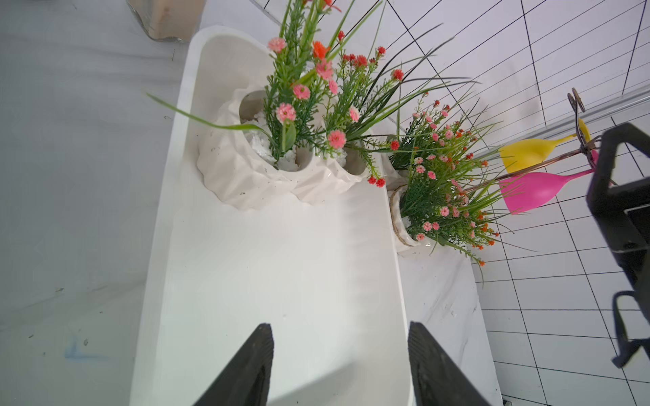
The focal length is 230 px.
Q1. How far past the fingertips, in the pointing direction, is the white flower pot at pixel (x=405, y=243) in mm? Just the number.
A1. 199

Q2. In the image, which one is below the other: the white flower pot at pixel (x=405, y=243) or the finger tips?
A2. the finger tips

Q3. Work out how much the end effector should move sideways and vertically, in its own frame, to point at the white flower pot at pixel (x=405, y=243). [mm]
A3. right 98, down 102

